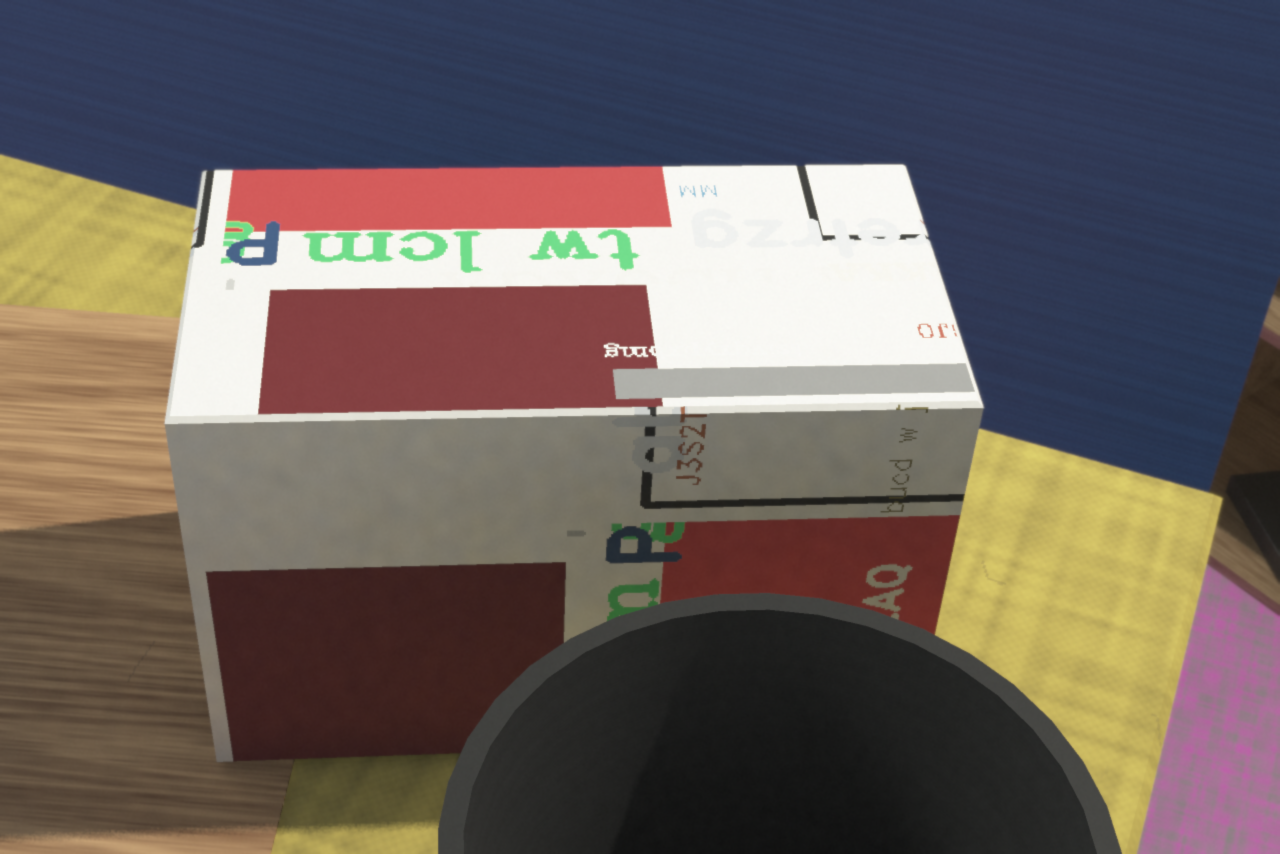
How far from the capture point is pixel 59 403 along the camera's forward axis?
1.334ft

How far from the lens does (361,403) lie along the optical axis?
0.952ft

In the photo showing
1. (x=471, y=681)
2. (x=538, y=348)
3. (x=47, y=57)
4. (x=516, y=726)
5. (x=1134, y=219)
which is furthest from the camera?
(x=47, y=57)

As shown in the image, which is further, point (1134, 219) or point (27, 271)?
point (1134, 219)

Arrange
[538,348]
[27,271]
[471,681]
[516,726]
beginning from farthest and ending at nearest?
[27,271] → [471,681] → [538,348] → [516,726]

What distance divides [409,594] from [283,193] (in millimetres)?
72

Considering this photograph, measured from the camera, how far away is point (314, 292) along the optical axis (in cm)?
31.0

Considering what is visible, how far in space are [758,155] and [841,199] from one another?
427mm

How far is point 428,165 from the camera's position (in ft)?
2.699

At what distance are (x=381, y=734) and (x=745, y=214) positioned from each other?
0.357 feet

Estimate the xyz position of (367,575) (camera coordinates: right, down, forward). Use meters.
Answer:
(-0.043, 0.024, 0.310)

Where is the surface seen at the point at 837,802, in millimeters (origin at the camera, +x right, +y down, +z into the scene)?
(27, 52, 271)

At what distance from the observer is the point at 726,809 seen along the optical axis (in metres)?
0.275

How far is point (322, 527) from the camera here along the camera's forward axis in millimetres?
303

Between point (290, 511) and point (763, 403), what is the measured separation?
0.244 feet

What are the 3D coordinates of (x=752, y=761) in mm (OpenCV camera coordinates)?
(16, 46, 270)

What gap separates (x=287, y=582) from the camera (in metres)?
0.310

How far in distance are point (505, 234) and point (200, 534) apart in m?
0.070

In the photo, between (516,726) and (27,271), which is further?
(27,271)

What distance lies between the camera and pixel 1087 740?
0.352m

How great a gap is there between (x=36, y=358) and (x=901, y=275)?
0.648 feet

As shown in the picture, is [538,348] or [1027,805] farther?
[538,348]

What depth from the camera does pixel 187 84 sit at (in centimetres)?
84.5
